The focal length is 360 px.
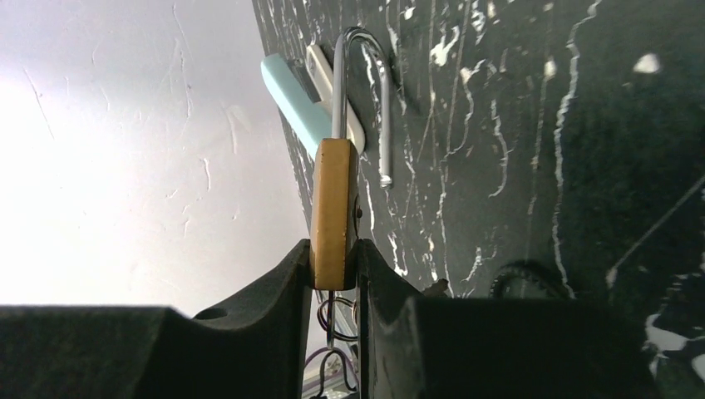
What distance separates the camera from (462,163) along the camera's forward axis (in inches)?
6.37

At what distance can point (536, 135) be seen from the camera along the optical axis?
0.119m

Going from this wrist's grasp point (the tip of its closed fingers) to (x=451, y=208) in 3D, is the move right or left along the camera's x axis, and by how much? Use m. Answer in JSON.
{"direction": "right", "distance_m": 0.058}

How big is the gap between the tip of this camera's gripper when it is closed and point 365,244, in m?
0.021

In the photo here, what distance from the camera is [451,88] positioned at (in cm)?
15.3

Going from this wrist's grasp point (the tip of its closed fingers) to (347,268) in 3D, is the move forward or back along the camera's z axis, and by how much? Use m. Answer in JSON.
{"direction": "back", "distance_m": 0.028}

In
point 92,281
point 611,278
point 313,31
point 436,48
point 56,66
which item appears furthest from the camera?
point 92,281

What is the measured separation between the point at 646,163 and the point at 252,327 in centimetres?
10.0

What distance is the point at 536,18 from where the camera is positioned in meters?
0.106

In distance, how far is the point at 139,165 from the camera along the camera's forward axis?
57.9 cm

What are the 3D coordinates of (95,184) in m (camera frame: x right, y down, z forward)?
(-0.409, -0.029, 0.566)

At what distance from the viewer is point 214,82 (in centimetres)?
57.5

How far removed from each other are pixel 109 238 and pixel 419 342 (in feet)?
2.303

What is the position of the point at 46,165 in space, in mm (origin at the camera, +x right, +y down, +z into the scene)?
(-458, -56, 533)

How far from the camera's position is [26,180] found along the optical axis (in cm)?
53.0

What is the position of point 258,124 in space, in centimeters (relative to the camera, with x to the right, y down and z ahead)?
(-16.4, -13.6, 62.2)

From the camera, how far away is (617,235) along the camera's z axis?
0.103 meters

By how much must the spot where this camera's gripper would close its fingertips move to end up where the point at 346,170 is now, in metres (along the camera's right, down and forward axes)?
(0.005, -0.029, -0.025)

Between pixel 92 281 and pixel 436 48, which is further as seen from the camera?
pixel 92 281

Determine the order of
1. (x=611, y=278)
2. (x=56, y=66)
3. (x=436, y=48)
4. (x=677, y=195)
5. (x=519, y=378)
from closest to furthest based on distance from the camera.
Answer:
(x=519, y=378)
(x=677, y=195)
(x=611, y=278)
(x=436, y=48)
(x=56, y=66)

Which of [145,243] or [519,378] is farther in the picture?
[145,243]

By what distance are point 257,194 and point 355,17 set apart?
49.2 cm

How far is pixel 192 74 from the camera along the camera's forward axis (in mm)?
560

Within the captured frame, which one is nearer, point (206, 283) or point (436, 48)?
point (436, 48)

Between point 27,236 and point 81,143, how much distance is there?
173mm
